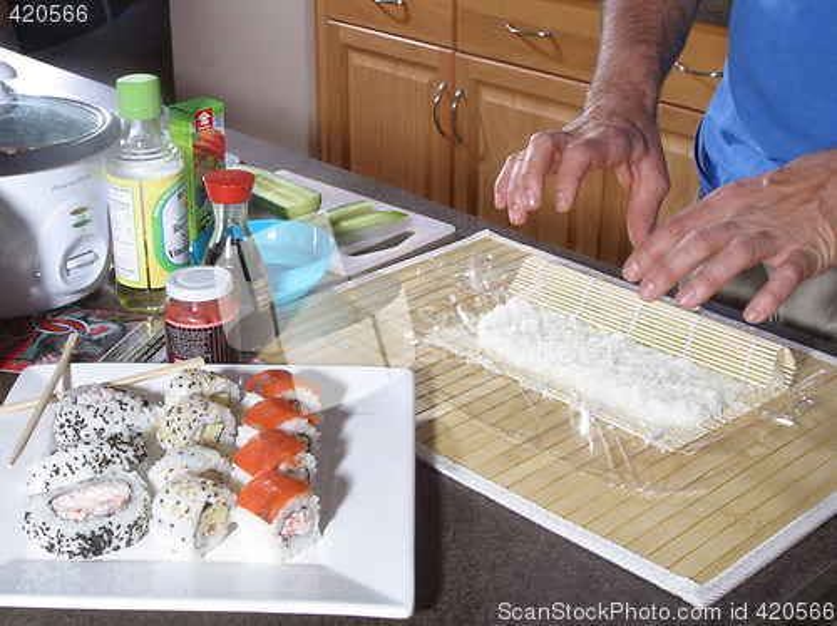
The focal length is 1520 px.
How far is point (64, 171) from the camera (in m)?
1.179
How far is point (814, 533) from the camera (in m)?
1.012
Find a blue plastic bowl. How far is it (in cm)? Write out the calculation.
Position in the image: (287, 255)
Edges: (198, 238), (328, 263)
Span in the image = √((328 − 198)² + (263 − 238)²) = 132 px
Actual span ≈ 11.4 cm
Distance from the camera = focal length × actual span ÷ span in the image = 1520 × 11.4 ÷ 132 = 131.3 cm
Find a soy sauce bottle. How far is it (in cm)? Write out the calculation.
Position in the image: (240, 256)
Edges: (221, 169), (260, 348)
Span in the image = √((260 − 221)² + (348 − 169)²) = 183 px
Actual span ≈ 14.4 cm
Distance from the camera = focal length × actual span ÷ span in the image = 1520 × 14.4 ÷ 183 = 119.6 cm
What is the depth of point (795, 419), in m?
1.118
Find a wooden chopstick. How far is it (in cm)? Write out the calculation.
Position in the image: (44, 399)
Edges: (10, 466), (77, 333)
Span in the image = √((77 − 10)² + (466 − 333)²) = 149 px
Actual span ≈ 10.7 cm
Distance from the camera = focal length × actual span ÷ span in the image = 1520 × 10.7 ÷ 149 = 109.2 cm
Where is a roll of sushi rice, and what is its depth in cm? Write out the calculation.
Position in the image: (89, 516)
Edges: (24, 531), (149, 502)
Span in the image = √((149 − 24)² + (531 − 502)²) = 128 px
Actual span ≈ 8.1 cm
Distance from the camera = focal length × actual span ÷ span in the image = 1520 × 8.1 ÷ 128 = 96.2 cm
